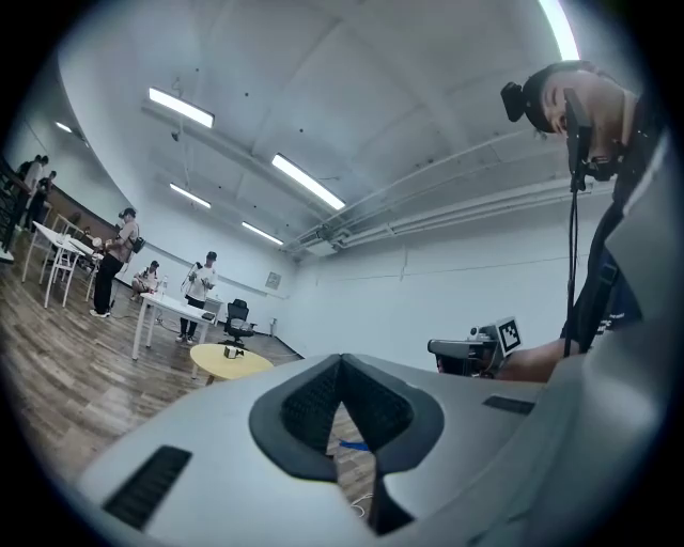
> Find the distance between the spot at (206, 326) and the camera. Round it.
about 1.6 m
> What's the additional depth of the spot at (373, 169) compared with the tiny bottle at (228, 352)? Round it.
about 1.8 m
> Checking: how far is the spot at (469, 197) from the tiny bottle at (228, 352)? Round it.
about 4.0 m
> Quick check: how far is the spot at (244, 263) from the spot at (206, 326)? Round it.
about 4.3 m
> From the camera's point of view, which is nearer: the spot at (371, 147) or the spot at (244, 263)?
the spot at (371, 147)
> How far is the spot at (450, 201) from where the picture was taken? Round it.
about 2.6 m
